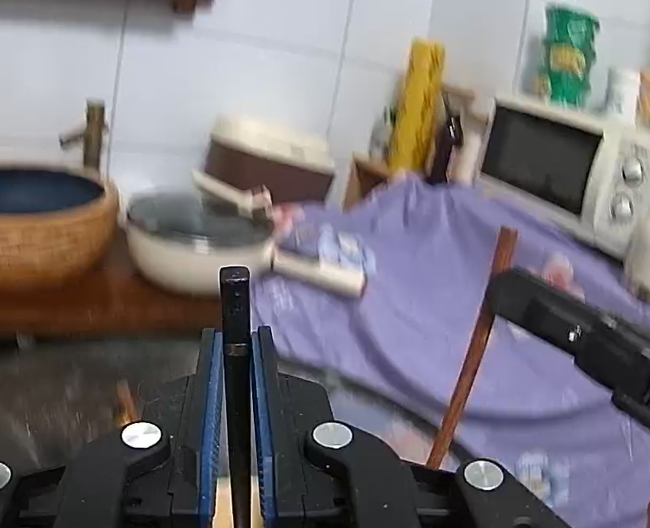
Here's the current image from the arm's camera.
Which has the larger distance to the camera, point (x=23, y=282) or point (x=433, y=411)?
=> point (x=433, y=411)
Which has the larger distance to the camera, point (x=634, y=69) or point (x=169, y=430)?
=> point (x=634, y=69)
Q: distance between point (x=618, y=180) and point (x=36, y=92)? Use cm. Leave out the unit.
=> 124.8
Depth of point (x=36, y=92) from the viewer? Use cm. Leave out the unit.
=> 90.9
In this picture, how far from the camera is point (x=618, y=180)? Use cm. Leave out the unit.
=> 82.1
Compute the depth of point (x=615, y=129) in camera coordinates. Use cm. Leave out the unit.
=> 81.9
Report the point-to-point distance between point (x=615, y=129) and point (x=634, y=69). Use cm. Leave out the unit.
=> 42.8
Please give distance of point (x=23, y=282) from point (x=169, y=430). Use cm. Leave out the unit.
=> 76.0
